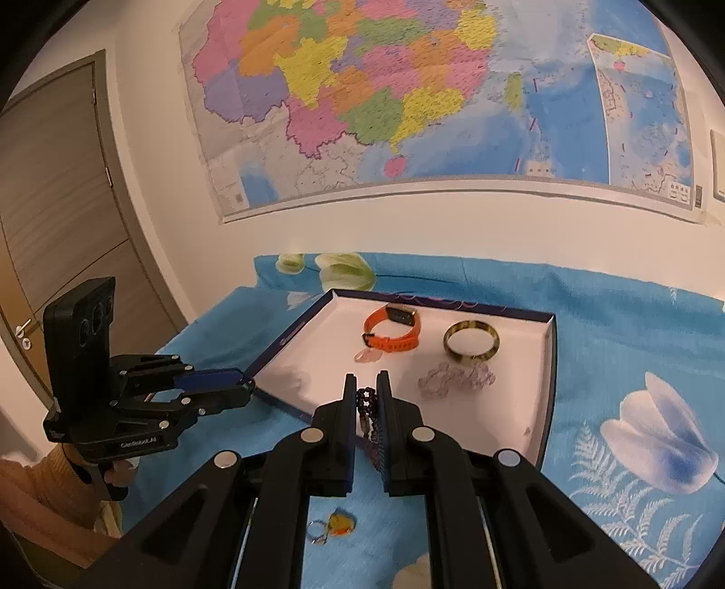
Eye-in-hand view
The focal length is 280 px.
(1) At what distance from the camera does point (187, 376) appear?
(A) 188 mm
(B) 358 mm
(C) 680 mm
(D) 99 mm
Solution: (A)
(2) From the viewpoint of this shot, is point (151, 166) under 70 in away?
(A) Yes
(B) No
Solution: (A)
